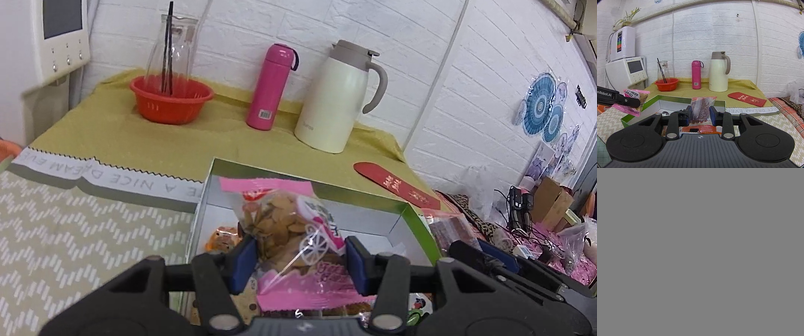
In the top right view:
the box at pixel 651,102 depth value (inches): 13.5
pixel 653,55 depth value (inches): 29.8
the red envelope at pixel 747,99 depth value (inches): 18.6
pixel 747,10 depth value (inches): 21.2
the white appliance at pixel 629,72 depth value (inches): 23.4
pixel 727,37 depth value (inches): 25.1
